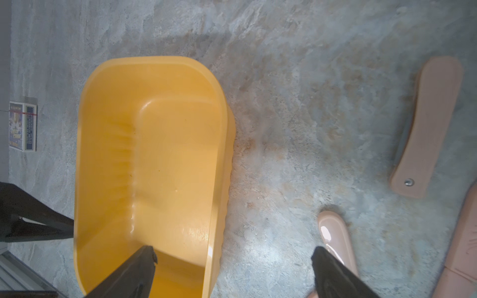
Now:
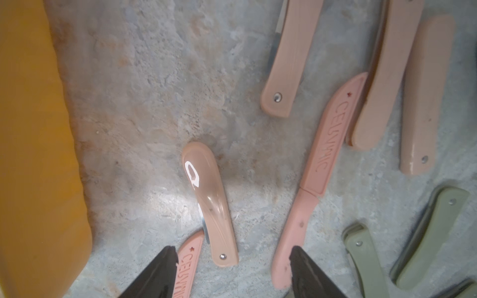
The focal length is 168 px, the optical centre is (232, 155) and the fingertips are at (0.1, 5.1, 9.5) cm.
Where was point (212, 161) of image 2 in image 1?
[343, 228]
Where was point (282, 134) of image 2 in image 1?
[416, 211]
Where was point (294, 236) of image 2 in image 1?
out of view
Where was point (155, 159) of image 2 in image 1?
[294, 219]
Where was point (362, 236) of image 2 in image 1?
out of view
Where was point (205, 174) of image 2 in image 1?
[337, 237]
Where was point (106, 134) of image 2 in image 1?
[263, 199]
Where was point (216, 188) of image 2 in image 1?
[347, 250]
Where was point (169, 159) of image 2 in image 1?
[304, 220]
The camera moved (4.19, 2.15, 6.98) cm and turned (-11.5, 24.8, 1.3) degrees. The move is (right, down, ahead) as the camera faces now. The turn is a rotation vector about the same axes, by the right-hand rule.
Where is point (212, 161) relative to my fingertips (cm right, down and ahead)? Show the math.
Match in image 1: (343, 228)
Lens distortion: small
With the camera's turn undone = (343, 228) rotated by (11.5, -24.8, -1.3) degrees = (255, 181)
Shift in x = 255 - 212 = 43 px
Pixels from centre = 255 - 232 = 23 px
Depth = (focal length * move right - pixels from centre * move ahead) / shift = (168 * 4.19 - 23 * 6.98) / 43 = (703.92 - 160.54) / 43 = 543.38 / 43 = 12.6 cm
Right of the camera = (x - centre x) * depth / focal length = (212 - 232) * 12.6 / 168 = -1.5 cm
Down from the camera = (y - centre y) * depth / focal length = (161 - 155) * 12.6 / 168 = 0.4 cm
Offset = (right, down, depth) - fingertips = (-1.5, 0.4, 12.6) - (0.1, 5.1, 9.5) = (-1.6, -4.7, 3.1) cm
If I closed now, would that point be between the fingertips? no
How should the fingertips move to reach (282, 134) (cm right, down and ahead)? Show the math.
Match in image 1: (416, 211)
Lens distortion: small, but non-square pixels can throw off triangulation
Estimated depth ≈ 12.6 cm
Right of the camera = (x - centre x) * depth / focal length = (282 - 232) * 12.6 / 168 = 3.8 cm
Down from the camera = (y - centre y) * depth / focal length = (134 - 155) * 12.6 / 168 = -1.6 cm
Offset = (right, down, depth) - fingertips = (3.8, -1.6, 12.6) - (0.1, 5.1, 9.5) = (3.7, -6.7, 3.1) cm
If I closed now, would that point be between the fingertips? no
